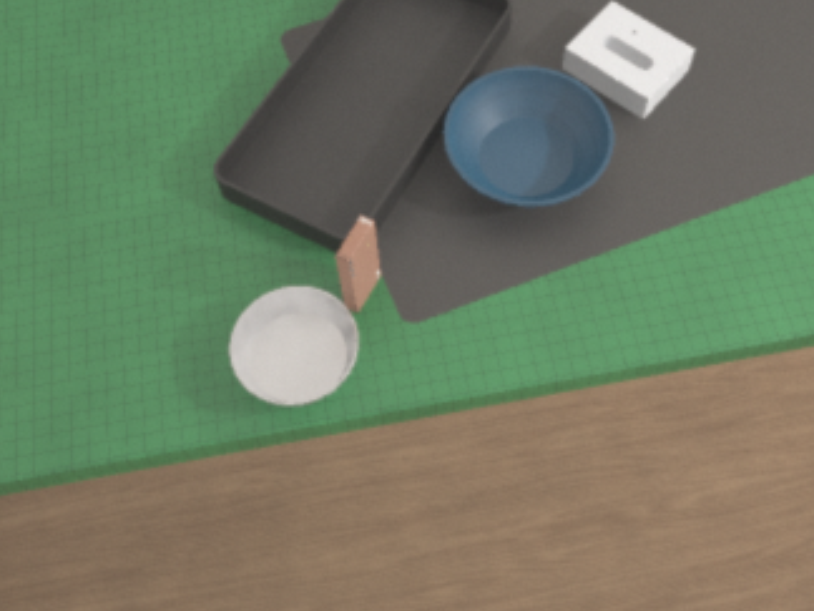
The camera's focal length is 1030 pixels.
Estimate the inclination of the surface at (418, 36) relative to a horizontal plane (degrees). 0 deg
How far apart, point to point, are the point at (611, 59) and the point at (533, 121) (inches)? 3.4in
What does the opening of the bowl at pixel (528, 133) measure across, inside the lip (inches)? 5.2in
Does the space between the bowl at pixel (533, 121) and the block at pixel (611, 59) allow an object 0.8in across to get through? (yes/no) yes
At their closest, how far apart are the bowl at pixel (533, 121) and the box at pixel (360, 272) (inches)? 3.8in
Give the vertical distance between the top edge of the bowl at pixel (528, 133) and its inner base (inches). 1.3in
